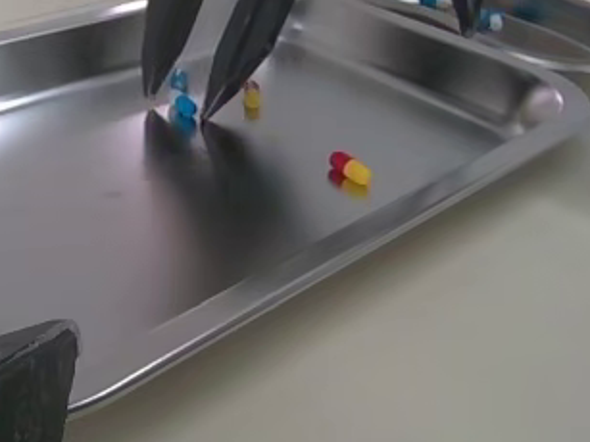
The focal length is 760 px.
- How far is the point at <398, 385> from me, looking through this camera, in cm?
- 21.5 cm.
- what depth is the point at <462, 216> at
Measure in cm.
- 29.2 cm.
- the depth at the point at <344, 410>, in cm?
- 20.5 cm.
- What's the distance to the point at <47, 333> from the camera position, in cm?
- 9.1 cm.
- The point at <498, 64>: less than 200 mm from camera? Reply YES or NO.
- NO.
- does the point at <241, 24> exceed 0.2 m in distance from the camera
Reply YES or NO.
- YES.
